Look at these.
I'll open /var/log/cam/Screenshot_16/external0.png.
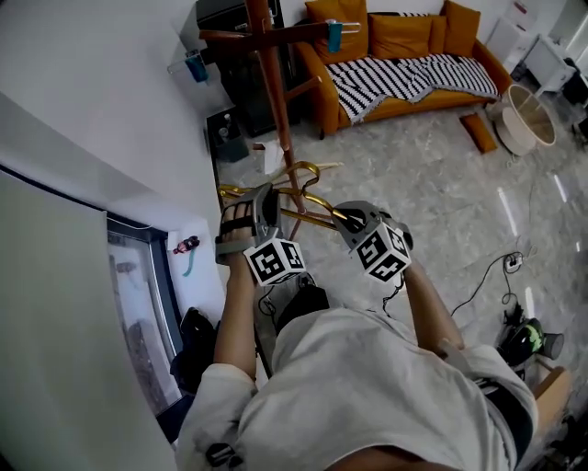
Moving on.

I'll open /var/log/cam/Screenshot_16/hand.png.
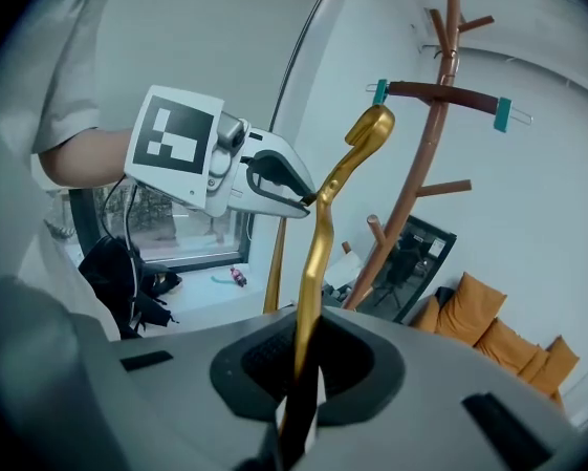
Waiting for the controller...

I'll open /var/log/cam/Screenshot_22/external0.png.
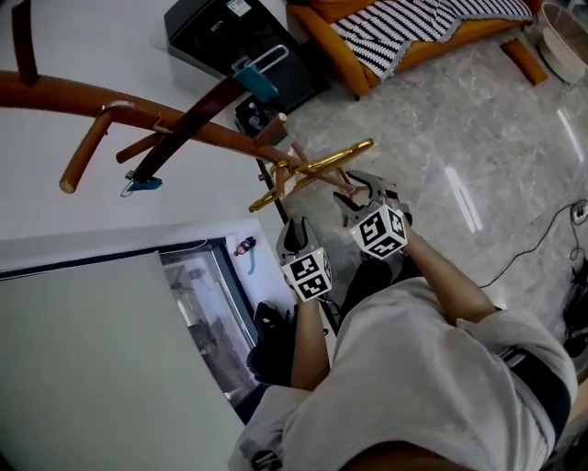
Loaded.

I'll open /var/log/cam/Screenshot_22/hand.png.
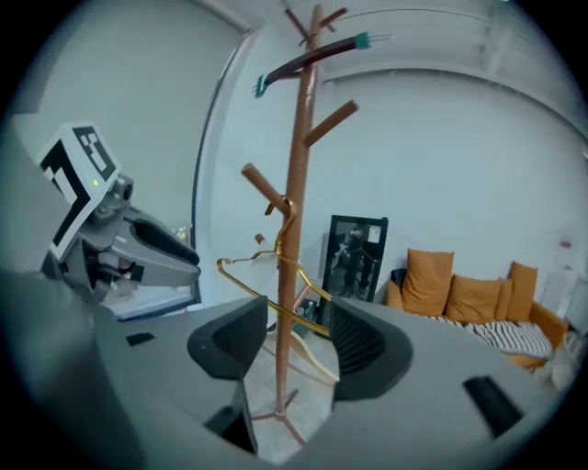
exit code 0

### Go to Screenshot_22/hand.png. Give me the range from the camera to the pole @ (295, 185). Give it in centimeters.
21 centimetres

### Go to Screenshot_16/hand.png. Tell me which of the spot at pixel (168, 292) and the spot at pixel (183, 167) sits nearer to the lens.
The spot at pixel (183, 167)

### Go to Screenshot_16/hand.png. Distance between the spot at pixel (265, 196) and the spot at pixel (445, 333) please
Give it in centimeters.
145 centimetres

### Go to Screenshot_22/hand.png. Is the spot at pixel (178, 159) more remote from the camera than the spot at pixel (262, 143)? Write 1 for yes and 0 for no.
0

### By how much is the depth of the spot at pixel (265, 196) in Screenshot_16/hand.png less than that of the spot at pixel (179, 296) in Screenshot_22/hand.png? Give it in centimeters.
56 centimetres

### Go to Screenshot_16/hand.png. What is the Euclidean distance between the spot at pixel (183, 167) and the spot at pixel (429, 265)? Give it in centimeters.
114 centimetres

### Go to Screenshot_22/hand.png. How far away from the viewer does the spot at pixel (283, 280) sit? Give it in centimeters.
24 centimetres

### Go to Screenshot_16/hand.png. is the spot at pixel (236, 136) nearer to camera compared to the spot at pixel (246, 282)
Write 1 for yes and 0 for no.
1

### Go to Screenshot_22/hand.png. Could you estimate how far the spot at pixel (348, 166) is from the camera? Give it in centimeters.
124 centimetres

